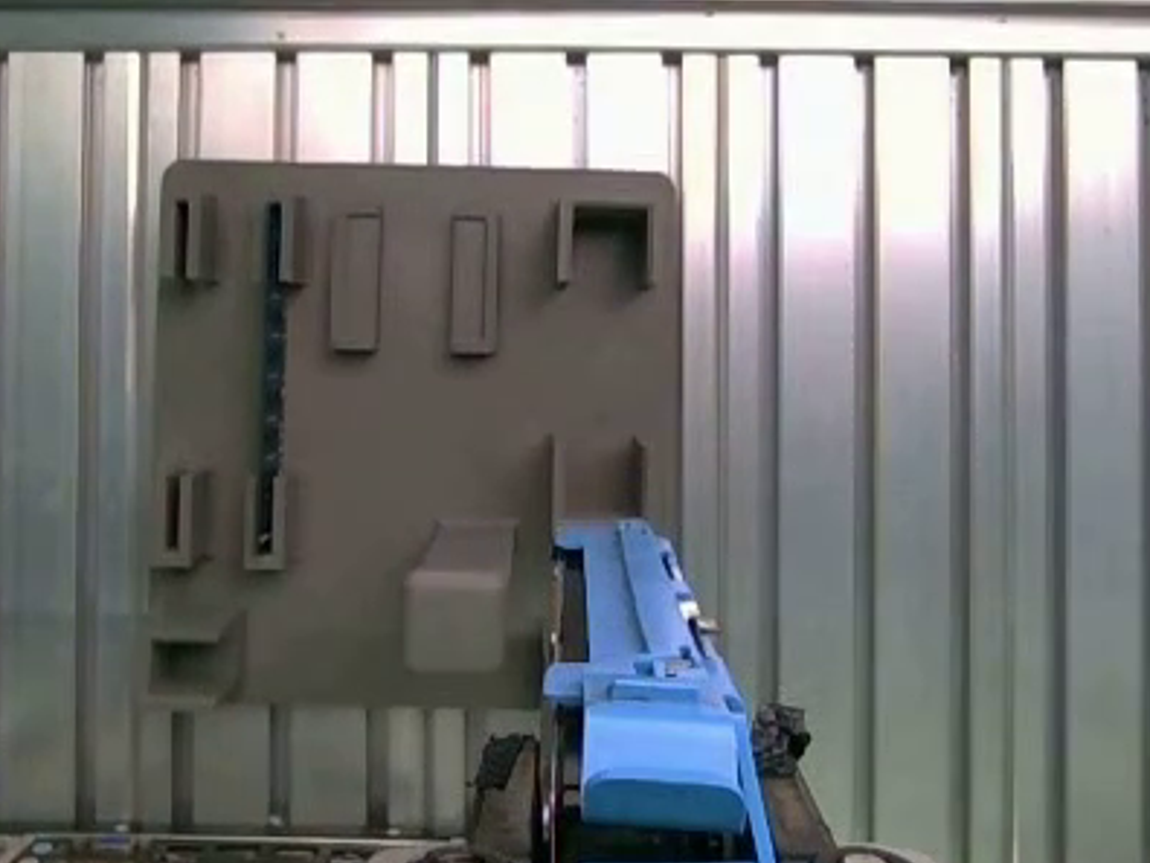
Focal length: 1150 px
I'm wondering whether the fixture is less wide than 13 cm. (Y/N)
N.

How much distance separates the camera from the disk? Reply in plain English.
The camera depth at the disk is 15.4 cm.

